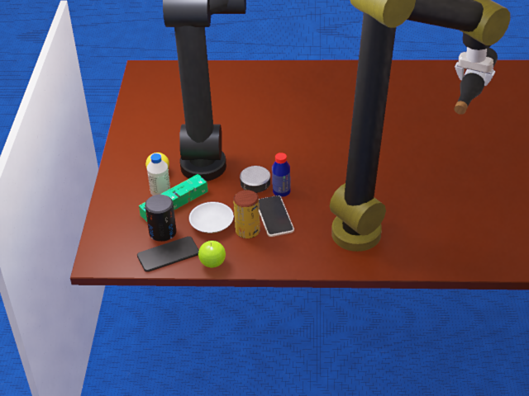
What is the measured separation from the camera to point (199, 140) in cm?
269.5

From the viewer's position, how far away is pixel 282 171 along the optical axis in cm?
264.7

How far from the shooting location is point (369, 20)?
2143 mm

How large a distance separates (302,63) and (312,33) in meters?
1.860

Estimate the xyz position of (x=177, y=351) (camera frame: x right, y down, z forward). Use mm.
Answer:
(-311, 550, 3460)

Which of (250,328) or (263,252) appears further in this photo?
(250,328)

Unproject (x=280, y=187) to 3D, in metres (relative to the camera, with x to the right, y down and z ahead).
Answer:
(0.045, -0.029, 2.684)

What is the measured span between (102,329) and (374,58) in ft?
5.849

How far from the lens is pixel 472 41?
2408 millimetres

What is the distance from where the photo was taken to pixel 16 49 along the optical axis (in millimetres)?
4979

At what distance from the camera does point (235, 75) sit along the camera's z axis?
3158 mm

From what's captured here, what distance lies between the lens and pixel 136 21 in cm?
514.3

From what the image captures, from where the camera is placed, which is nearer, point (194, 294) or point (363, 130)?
point (363, 130)

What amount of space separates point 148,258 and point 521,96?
1.299 m

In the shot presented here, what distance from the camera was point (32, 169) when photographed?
2.746 meters

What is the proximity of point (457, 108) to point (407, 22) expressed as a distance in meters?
2.679
